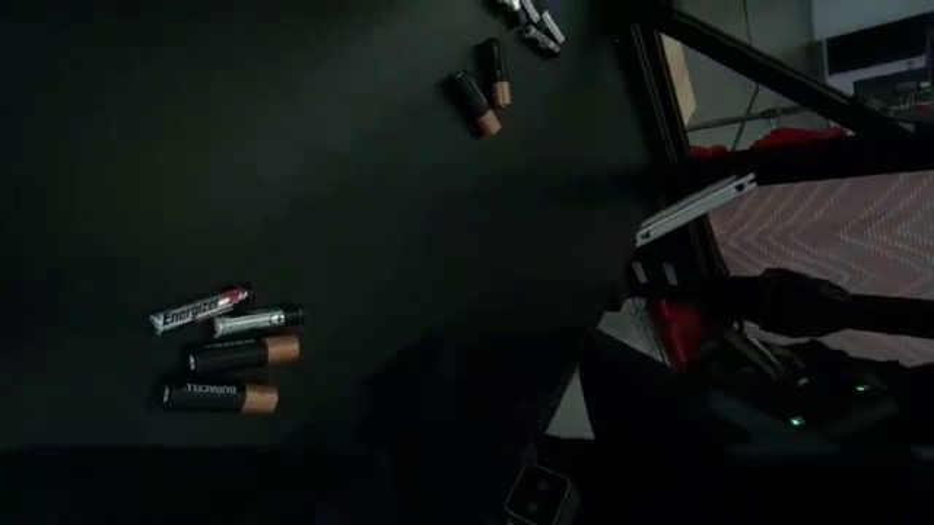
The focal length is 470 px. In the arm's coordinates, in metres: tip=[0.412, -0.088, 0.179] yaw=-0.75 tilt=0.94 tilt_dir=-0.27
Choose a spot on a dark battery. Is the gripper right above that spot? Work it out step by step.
Dark battery: pixel (254, 352)
Going straight down, the gripper lands at: (218, 316)
Gap right in the image: about 0.016 m
Gap up in the image: about -0.017 m
Image right, in the arm's axes = (cos(yaw), sin(yaw)) = (cos(-0.75), sin(-0.75)) = (0.732, -0.682)
Image up, in the arm's axes = (-sin(yaw), cos(yaw)) = (0.682, 0.732)
Move = gap right * image right + gap up * image up = 0.016 * (0.732, -0.682) + (-0.017) * (0.682, 0.732) = (0.000, -0.023) m
Target = tip + move = (0.412, -0.088) + (0.000, -0.023) = (0.412, -0.111) m
Distance to move = sqrt(0.000^2 + (-0.023)^2) = 0.023 m
Lined up (within 0.02 m)? 0.023 >= 0.02, so no
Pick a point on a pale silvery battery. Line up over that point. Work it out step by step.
Pale silvery battery: pixel (280, 315)
Going straight down, the gripper lands at: (218, 316)
Gap right in the image: about 0.030 m
Gap up in the image: about -0.001 m
Image right, in the arm's axes = (cos(yaw), sin(yaw)) = (cos(-0.75), sin(-0.75)) = (0.732, -0.682)
Image up, in the arm's axes = (-sin(yaw), cos(yaw)) = (0.682, 0.732)
Move = gap right * image right + gap up * image up = 0.030 * (0.732, -0.682) + (-0.001) * (0.682, 0.732) = (0.021, -0.021) m
Target = tip + move = (0.412, -0.088) + (0.021, -0.021) = (0.433, -0.109) m
Distance to move = sqrt(0.021^2 + (-0.021)^2) = 0.030 m
Lined up to begin with (within 0.02 m)? 0.030 >= 0.02, so no
